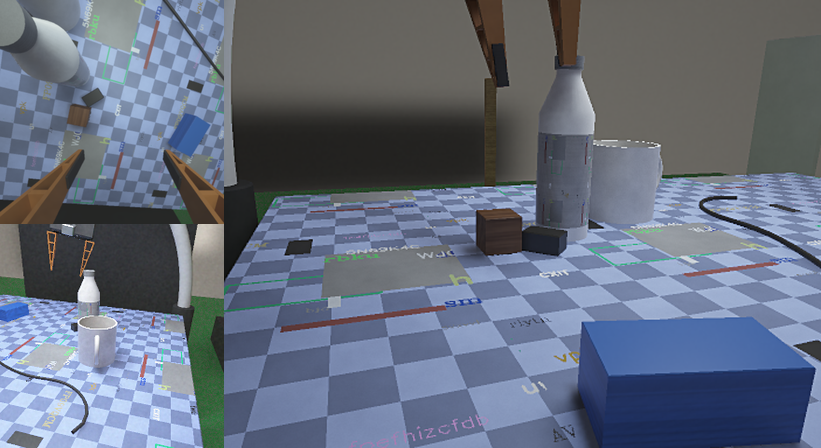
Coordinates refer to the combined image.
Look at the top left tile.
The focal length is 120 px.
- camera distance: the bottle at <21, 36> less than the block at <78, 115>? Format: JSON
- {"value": true}
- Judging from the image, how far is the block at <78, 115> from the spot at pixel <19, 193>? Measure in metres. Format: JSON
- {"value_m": 0.243}
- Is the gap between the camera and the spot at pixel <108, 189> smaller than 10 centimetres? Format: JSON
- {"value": false}
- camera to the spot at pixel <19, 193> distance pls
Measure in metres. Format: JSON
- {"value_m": 0.296}
